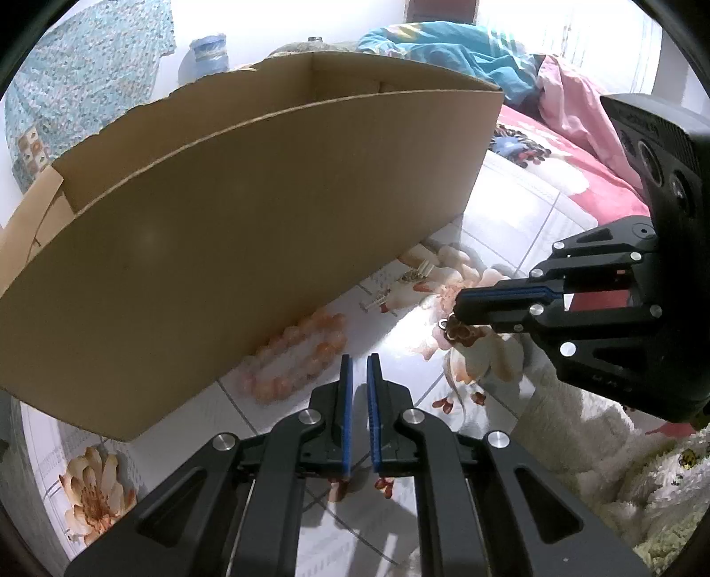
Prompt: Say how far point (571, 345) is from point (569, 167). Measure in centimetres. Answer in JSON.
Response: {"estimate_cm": 32.6}

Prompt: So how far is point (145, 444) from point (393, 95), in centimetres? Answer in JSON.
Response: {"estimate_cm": 19.8}

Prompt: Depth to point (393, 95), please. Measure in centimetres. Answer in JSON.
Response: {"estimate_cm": 7.2}

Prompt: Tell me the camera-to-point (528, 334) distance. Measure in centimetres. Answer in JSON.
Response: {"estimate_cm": 14.8}

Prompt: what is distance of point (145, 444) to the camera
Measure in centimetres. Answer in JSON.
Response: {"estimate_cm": 10.1}

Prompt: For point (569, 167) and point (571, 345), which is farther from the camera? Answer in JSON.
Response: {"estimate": "point (569, 167)"}

